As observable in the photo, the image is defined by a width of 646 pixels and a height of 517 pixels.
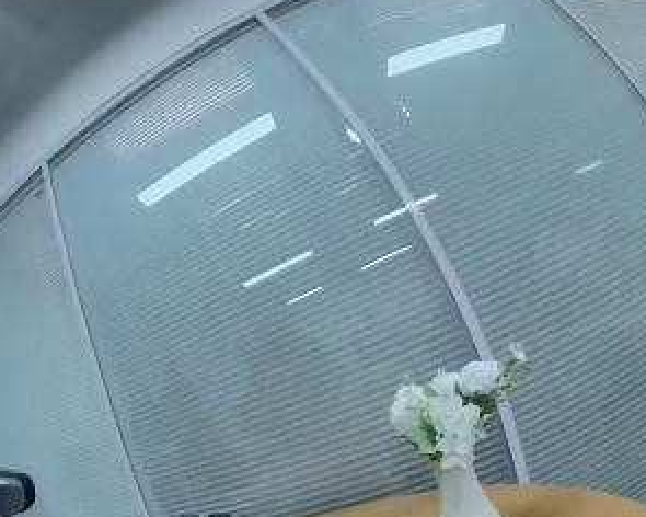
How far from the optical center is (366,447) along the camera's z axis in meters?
0.807

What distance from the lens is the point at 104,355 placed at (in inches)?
35.87

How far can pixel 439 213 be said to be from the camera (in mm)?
970

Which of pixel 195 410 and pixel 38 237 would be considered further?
pixel 38 237

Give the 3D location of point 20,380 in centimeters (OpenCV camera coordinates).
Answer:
(-118.9, 43.1, 88.9)

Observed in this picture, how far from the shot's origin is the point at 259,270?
96.3 centimetres

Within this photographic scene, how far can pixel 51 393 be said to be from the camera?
872mm

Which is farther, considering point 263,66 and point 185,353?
point 263,66

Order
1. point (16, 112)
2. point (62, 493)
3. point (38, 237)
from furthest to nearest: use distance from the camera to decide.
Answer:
point (16, 112)
point (38, 237)
point (62, 493)

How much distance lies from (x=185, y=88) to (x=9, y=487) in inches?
54.69

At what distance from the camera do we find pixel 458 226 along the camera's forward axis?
0.956m

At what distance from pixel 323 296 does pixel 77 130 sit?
1230 mm

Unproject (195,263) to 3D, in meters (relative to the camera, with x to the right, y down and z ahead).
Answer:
(-0.383, 0.005, 0.983)

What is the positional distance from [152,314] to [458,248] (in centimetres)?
91.6

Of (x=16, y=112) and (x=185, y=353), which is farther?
(x=16, y=112)

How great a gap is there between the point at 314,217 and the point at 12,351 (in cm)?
131.4

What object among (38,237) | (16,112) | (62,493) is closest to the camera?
(62,493)

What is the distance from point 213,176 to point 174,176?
0.149 meters

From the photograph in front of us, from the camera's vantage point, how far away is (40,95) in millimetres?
1300

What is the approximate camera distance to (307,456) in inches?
31.68

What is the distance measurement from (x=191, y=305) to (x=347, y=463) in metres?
0.645

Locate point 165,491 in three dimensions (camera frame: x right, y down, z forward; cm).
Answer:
(-45.6, 72.3, 77.5)

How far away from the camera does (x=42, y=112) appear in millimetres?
1261
